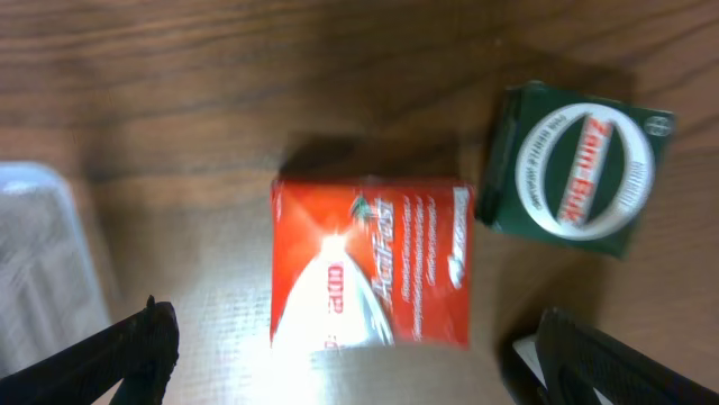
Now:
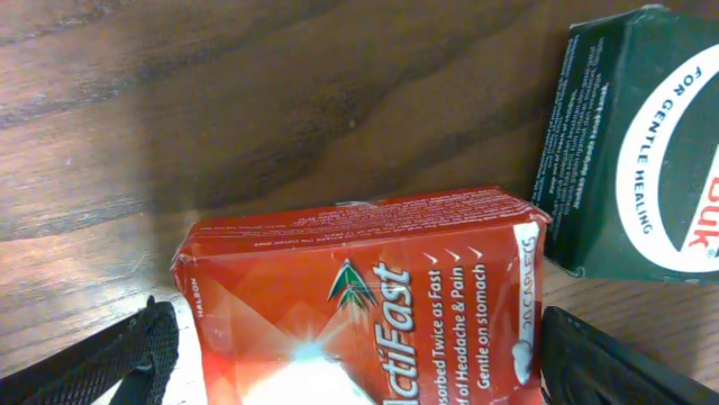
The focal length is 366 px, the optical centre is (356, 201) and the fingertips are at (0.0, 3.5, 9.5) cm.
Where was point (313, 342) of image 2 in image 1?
[337, 237]
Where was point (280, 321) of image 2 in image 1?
[321, 223]
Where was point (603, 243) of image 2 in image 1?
[510, 209]
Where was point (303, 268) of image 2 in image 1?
[337, 195]
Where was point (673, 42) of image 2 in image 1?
[546, 100]
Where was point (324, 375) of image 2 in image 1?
[341, 257]
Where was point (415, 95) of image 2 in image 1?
[414, 119]
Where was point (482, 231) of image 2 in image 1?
[435, 188]
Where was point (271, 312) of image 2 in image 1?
[317, 217]
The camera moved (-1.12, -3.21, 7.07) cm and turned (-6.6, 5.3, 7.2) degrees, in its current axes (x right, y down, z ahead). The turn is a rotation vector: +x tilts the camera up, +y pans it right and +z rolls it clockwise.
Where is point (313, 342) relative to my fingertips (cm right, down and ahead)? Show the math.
In image 1: (337, 237)
Lens distortion: small
With the camera's turn undone = (337, 237) rotated by (6.6, -5.3, -7.2) degrees = (305, 199)
Parallax in y = 199 - 342 = -143 px
Pixels from centre = 199 - 201 = -2 px
Depth = (focal length × move down - pixels from centre × move ahead) / parallax = (366 × (-3.21) - (-2) × 7.07) / (-143) = (-1174.86 - (-14.14)) / (-143) = -1160.72 / (-143) = 8.1 cm
Right of the camera = (x - centre x) × depth / focal length = (313 - 356) × 8.1 / 366 = -1.0 cm
Down from the camera = (y - centre y) × depth / focal length = (342 - 201) × 8.1 / 366 = 3.1 cm
From the fingertips = (right, down, depth) - fingertips = (-1.0, 3.1, 8.1) - (0.0, 3.5, 9.5) = (-1.0, -0.4, -1.4) cm
Between the fingers? yes
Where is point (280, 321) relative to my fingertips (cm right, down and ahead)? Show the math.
In image 1: (321, 223)
Lens distortion: small
With the camera's turn undone = (321, 223) rotated by (6.6, -5.3, -7.2) degrees = (287, 187)
Parallax in y = 187 - 321 = -134 px
Pixels from centre = 187 - 201 = -14 px
Depth = (focal length × move down - pixels from centre × move ahead) / parallax = (366 × (-3.21) - (-14) × 7.07) / (-134) = (-1174.86 - (-98.98)) / (-134) = -1075.88 / (-134) = 8.0 cm
Right of the camera = (x - centre x) × depth / focal length = (280 - 356) × 8.0 / 366 = -1.7 cm
Down from the camera = (y - centre y) × depth / focal length = (321 - 201) × 8.0 / 366 = 2.6 cm
From the fingertips = (right, down, depth) - fingertips = (-1.7, 2.6, 8.0) - (0.0, 3.5, 9.5) = (-1.7, -0.9, -1.5) cm
Between the fingers? maybe
